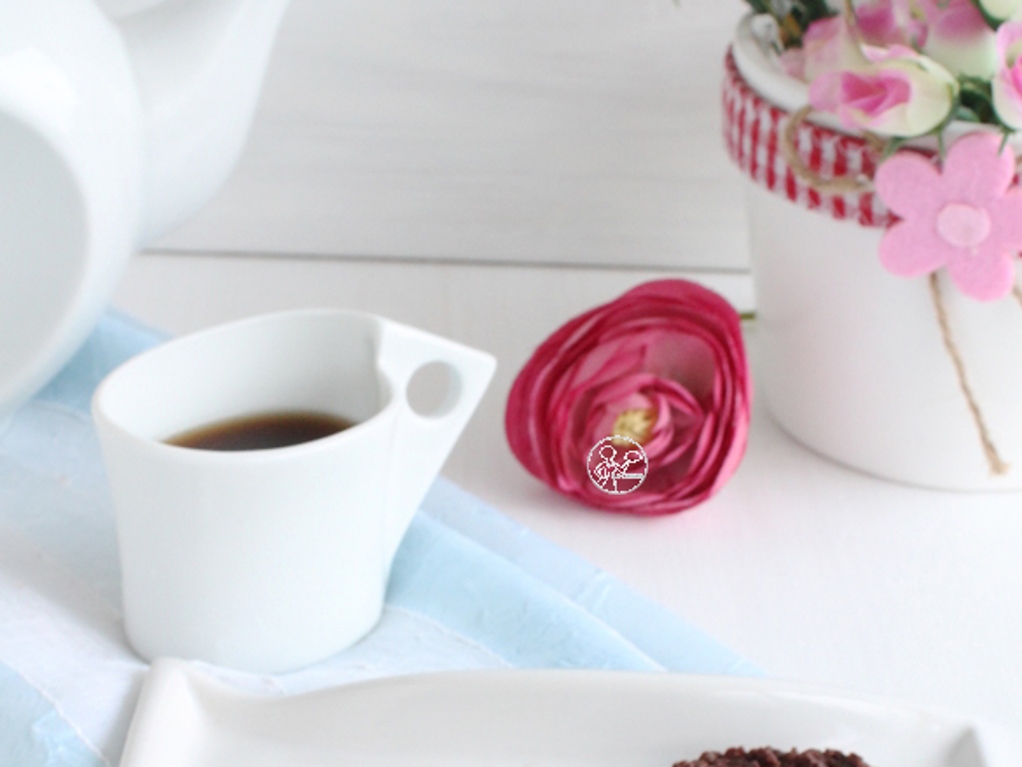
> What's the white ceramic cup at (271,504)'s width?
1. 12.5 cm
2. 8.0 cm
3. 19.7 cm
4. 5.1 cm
2
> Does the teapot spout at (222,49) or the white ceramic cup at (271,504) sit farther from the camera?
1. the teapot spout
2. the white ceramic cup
1
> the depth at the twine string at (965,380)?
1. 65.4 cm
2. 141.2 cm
1
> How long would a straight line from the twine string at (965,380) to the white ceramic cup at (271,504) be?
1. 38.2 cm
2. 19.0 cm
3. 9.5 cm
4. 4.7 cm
2
